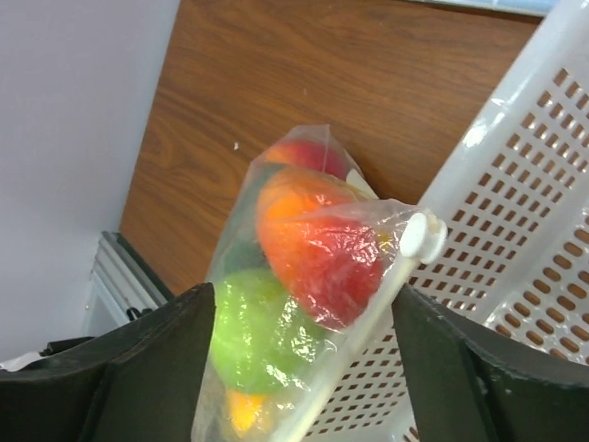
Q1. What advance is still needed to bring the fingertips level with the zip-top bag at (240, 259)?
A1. Roughly 6.8 centimeters

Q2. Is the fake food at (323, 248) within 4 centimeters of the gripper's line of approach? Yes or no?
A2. Yes

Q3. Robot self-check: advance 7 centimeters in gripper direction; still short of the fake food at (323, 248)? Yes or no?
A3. No

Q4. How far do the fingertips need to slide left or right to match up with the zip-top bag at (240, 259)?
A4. Left 4.0 centimeters

